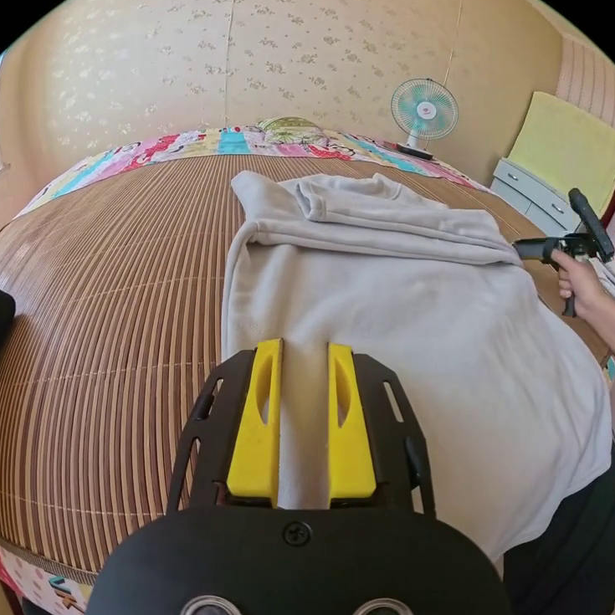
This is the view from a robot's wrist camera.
* **the surface at <293, 166> depth (meters):** 0.696
* **deeper object, the surface at <142, 243> vs the surface at <119, 284>:** surface at <142, 243>
* **the surface at <315, 155> range from camera (meters):** 0.865
* **camera-nearest of the surface at <117, 493> and the surface at <295, 159>:** surface at <117, 493>
* **distance camera to the surface at <202, 356> (meters):** 0.192
